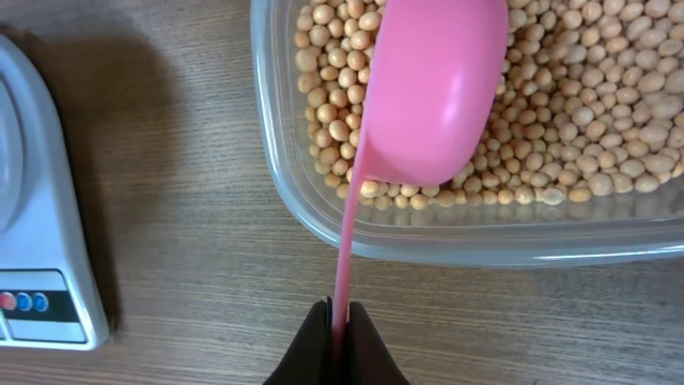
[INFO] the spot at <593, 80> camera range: 0.13 m
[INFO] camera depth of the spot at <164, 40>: 0.20 m
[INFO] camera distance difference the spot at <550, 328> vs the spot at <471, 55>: 0.07 m
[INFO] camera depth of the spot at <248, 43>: 0.19 m
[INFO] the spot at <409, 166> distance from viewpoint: 0.12 m
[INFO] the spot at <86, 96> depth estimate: 0.21 m
